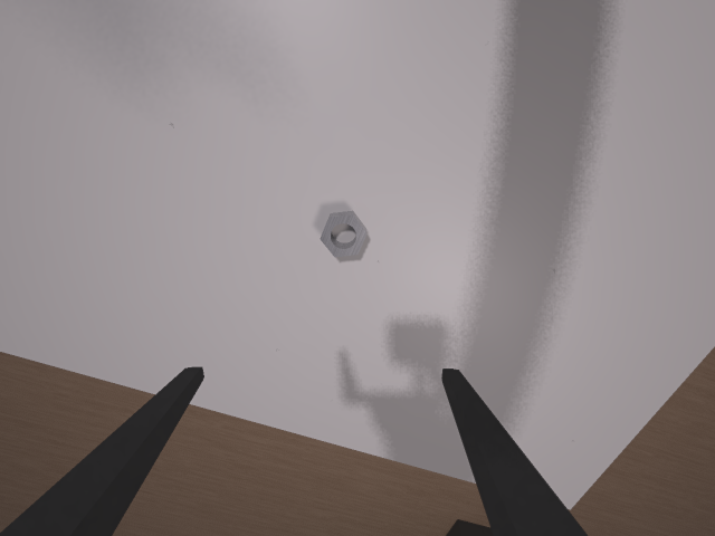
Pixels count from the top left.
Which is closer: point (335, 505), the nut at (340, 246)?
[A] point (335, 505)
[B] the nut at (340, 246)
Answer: [B] the nut at (340, 246)
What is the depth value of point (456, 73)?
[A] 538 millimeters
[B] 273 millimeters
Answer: [B] 273 millimeters
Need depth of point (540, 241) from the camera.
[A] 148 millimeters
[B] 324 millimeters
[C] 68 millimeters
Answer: [B] 324 millimeters
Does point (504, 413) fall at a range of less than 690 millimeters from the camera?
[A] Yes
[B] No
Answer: [A] Yes
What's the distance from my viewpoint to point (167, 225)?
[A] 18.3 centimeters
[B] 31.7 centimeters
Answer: [B] 31.7 centimeters
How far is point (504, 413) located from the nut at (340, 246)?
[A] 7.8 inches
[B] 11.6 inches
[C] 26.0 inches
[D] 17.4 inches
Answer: [B] 11.6 inches
